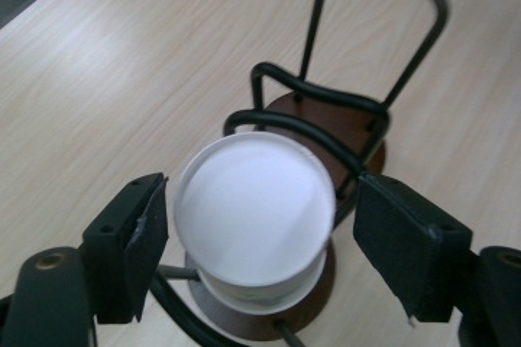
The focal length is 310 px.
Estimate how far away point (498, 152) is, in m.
0.248
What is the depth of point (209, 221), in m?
0.110
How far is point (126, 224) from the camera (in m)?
0.073
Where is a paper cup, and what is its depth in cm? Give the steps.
Location: (255, 206)
Opposite edges: (175, 204), (328, 239)
Size in pixels = √((328 − 175)² + (239 − 204)²) = 157 px
Actual size ≈ 4.5 cm
Depth = focal length × actual size ÷ size in pixels = 310 × 4.5 ÷ 157 = 8.9 cm
